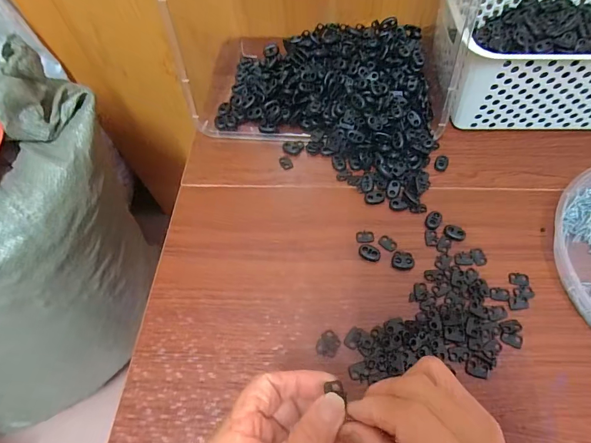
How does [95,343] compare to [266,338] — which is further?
[95,343]

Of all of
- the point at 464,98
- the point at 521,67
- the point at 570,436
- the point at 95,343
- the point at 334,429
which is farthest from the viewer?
the point at 95,343

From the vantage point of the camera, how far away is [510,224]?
0.368 meters

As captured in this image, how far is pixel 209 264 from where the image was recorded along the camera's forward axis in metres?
0.372

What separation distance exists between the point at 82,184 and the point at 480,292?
1.625ft

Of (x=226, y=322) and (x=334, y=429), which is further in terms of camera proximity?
(x=226, y=322)

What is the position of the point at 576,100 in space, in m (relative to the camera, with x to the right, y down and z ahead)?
(0.317, -0.137, 0.385)

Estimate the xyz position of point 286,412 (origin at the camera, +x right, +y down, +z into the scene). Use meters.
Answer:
(-0.005, 0.120, 0.230)

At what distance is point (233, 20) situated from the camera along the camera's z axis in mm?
566

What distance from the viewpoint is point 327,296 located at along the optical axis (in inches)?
13.69

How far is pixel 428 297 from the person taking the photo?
33.0 cm

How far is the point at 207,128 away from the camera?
0.457 m

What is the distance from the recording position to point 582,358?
0.292 meters

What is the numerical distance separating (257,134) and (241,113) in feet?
0.122

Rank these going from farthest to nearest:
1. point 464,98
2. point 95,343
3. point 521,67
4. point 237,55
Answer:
1. point 95,343
2. point 237,55
3. point 464,98
4. point 521,67

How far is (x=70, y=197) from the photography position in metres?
0.493

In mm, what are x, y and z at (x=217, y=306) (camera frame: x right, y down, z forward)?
(-71, 80, 349)

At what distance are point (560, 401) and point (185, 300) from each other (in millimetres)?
333

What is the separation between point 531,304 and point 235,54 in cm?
49.7

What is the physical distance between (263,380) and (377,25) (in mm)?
451

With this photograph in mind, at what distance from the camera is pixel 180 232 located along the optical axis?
38.8cm

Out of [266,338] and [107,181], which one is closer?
[266,338]

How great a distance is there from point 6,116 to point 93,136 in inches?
3.60
